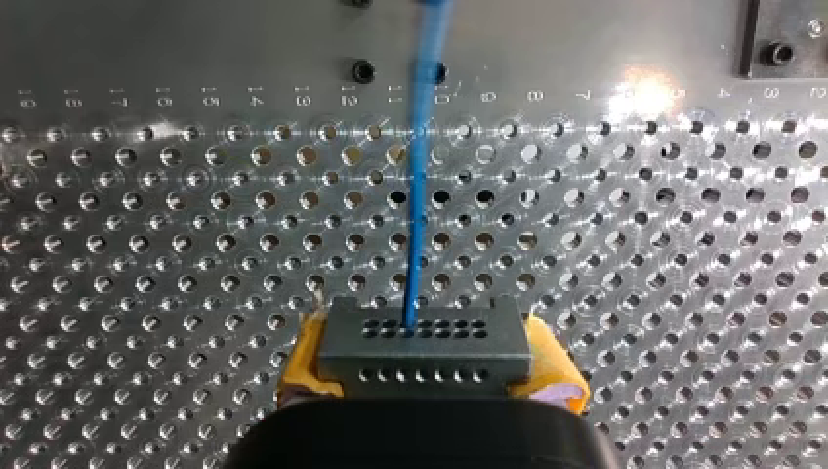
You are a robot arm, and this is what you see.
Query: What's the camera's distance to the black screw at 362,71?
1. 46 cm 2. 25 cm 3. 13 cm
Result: 2
